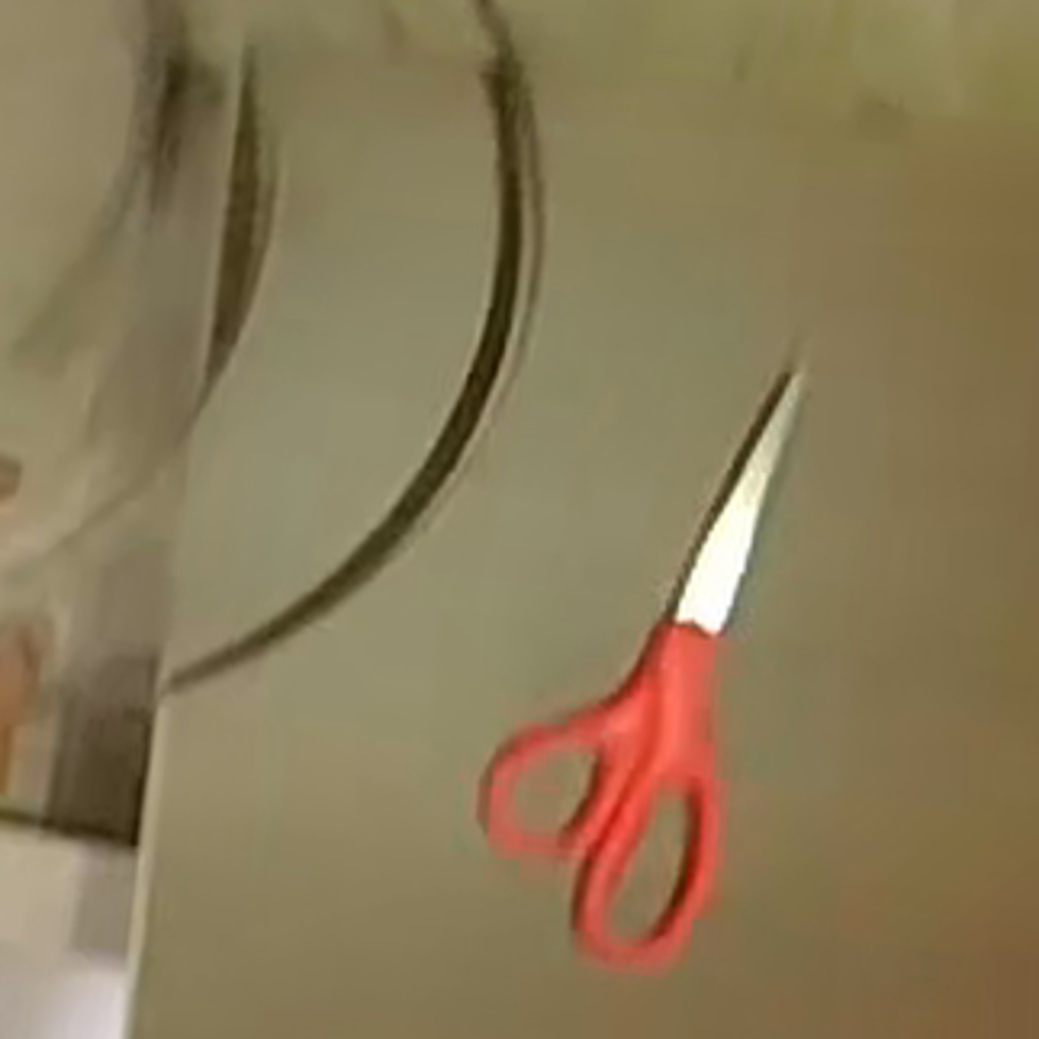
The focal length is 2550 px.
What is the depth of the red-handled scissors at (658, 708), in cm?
77.5
